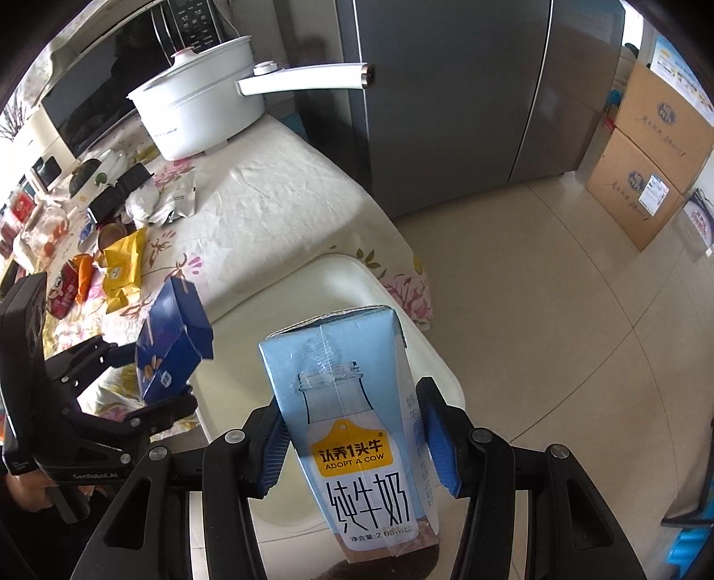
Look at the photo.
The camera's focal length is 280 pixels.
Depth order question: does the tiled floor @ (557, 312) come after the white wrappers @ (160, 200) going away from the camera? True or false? true
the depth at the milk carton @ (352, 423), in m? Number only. 0.087
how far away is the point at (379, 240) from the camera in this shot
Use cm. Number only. 28.0
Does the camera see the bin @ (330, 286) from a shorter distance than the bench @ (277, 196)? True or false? false
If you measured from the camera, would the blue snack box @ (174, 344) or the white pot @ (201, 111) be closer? blue snack box
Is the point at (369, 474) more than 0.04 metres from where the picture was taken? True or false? true
